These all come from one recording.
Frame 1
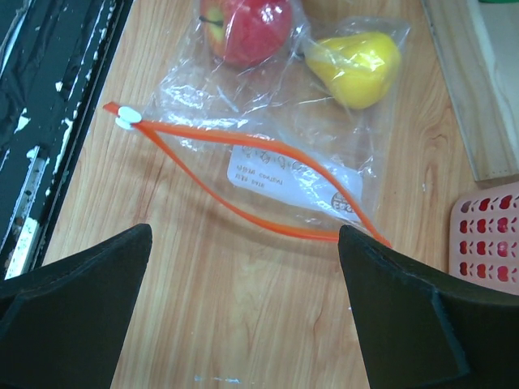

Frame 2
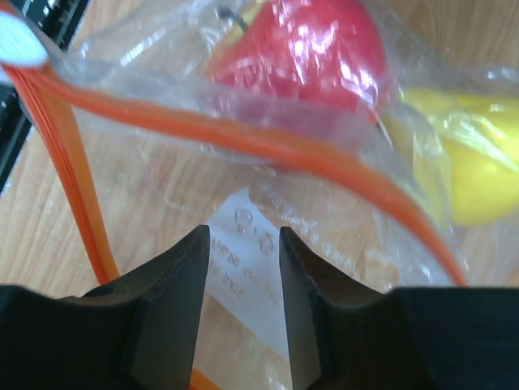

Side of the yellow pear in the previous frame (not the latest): right.
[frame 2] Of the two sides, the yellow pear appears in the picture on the right.
